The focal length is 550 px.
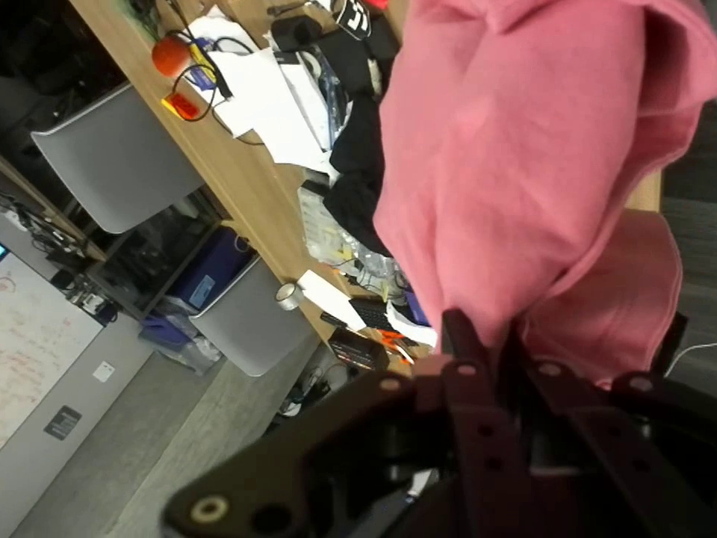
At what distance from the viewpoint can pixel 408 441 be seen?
11.9 cm

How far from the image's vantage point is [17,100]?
3.070 meters

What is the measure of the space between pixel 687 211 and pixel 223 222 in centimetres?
284.7

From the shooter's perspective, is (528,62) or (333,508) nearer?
(333,508)

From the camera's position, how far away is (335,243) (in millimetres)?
1335

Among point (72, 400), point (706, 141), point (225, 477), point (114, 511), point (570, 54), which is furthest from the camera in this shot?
point (72, 400)

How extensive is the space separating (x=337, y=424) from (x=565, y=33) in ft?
0.403

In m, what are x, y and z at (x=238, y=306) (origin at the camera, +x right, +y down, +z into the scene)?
(-0.425, 0.134, 1.960)

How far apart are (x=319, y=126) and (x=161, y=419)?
3235 millimetres

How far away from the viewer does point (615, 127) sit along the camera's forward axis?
149 millimetres

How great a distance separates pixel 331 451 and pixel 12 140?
3.612 metres

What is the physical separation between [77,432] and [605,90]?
4293mm

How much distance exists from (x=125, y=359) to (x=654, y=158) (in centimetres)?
427.2

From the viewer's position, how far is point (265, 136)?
4.100 feet

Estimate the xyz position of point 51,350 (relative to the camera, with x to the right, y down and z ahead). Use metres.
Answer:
(-1.939, 0.518, 3.532)

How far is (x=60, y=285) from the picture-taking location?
11.171 feet

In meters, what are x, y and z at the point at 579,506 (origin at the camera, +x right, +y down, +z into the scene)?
(0.035, 0.038, 0.086)

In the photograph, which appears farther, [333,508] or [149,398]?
[149,398]

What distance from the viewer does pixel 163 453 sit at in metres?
3.586

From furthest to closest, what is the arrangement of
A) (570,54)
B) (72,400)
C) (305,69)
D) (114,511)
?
1. (72,400)
2. (114,511)
3. (305,69)
4. (570,54)

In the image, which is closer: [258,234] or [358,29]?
[358,29]

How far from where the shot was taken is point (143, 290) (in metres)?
3.784

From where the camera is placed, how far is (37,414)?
139.44 inches
